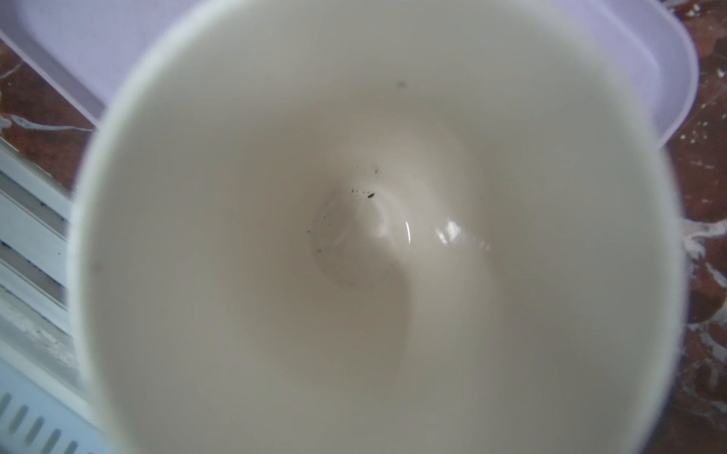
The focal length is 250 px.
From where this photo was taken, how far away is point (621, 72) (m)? 0.135 m
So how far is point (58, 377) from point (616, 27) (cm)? 34.7 cm
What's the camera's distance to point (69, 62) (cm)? 13.6 cm
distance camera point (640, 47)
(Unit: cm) 13.2 cm
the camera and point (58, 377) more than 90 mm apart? Yes
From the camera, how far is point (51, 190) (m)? 0.141 m
